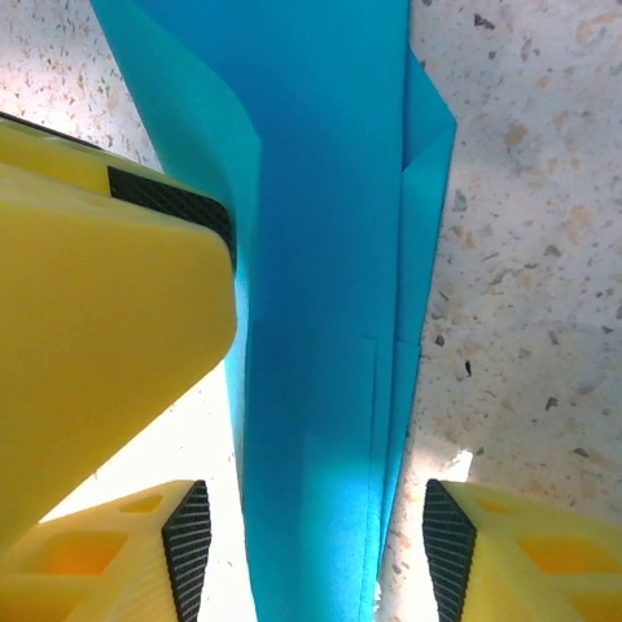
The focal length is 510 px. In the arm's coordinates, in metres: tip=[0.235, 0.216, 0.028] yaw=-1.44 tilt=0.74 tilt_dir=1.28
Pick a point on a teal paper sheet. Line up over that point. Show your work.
Teal paper sheet: pixel (297, 109)
Going straight down, the gripper lands at: (373, 467)
Error right in the image ≈ -0.018 m
Error up in the image ≈ 0.074 m
Image right, in the arm's axes = (cos(yaw), sin(yaw)) = (cos(-1.44), sin(-1.44)) = (0.130, -0.991)
Image up, in the arm's axes = (-sin(yaw), cos(yaw)) = (0.991, 0.130)
Move = error right * image right + error up * image up = -0.018 * (0.130, -0.991) + 0.074 * (0.991, 0.130) = (0.071, 0.027) m
Target = tip + move = (0.235, 0.216) + (0.071, 0.027) = (0.306, 0.243) m
Length of the move = sqrt(0.071^2 + 0.027^2) = 0.076 m
Lined up before moving (within 0.02 m)? 0.076 >= 0.02, so no
